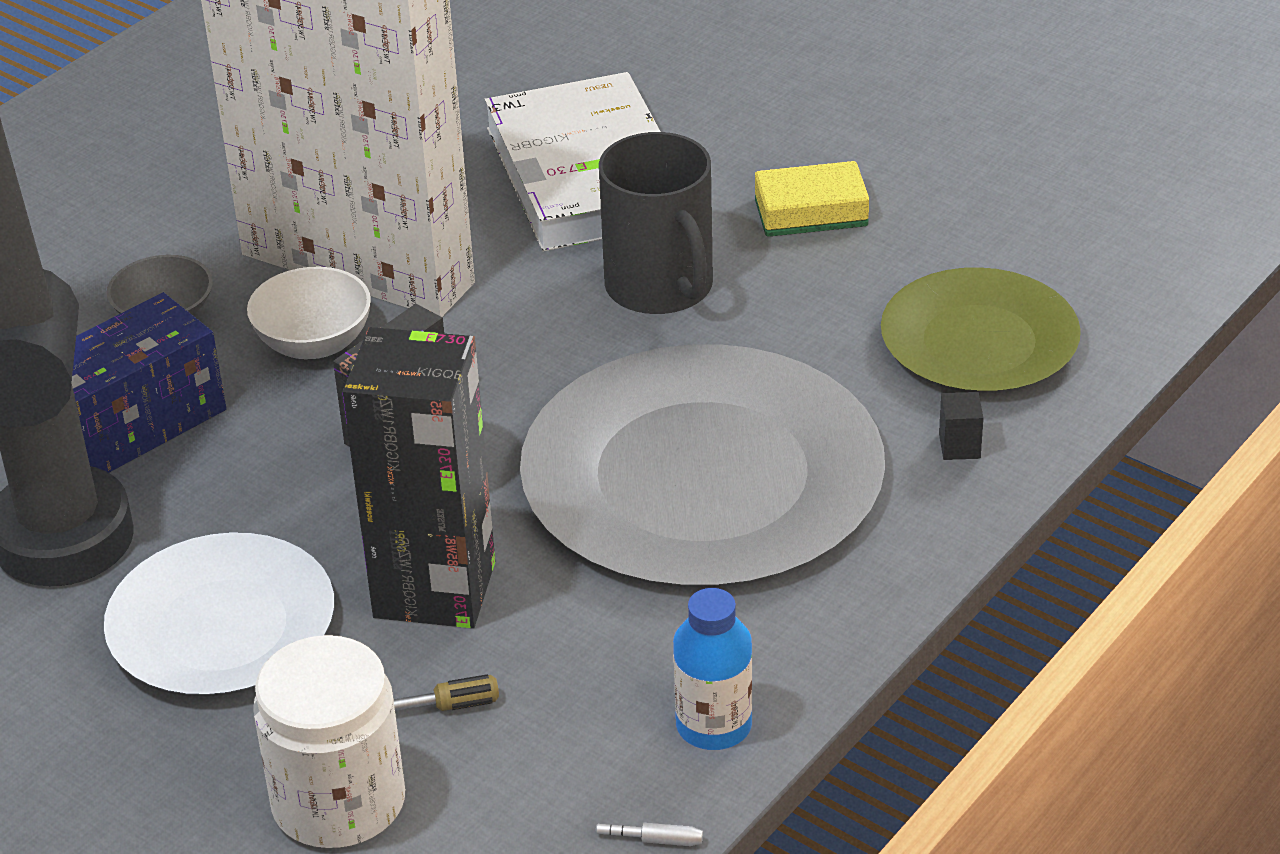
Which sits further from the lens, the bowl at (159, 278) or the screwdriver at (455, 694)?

The bowl.

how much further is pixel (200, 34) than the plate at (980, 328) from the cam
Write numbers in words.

Thirty-seven centimetres.

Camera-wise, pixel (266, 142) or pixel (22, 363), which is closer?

Pixel (22, 363).

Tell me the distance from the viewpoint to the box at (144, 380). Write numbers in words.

One hundred ninety-three centimetres.

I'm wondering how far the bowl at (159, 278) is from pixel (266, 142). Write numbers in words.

Fifteen centimetres.

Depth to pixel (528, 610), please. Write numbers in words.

One hundred eighty-three centimetres.

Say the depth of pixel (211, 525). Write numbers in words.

One hundred ninety-one centimetres.

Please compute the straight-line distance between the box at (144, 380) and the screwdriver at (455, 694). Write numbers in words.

Thirty-seven centimetres.

